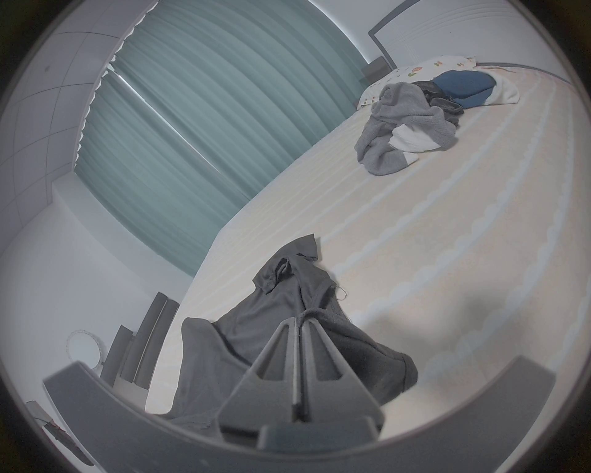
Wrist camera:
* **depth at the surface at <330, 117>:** 46 in
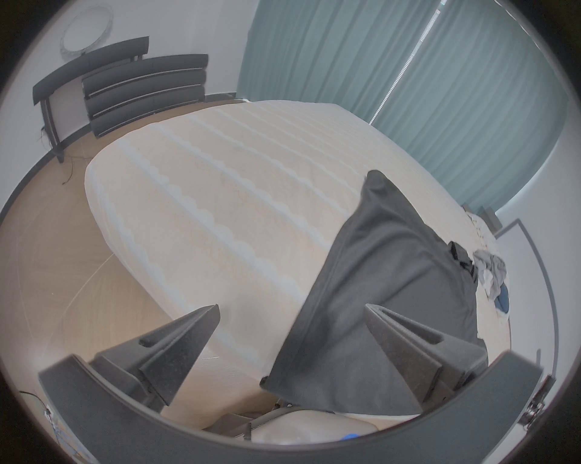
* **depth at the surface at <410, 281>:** 8 in
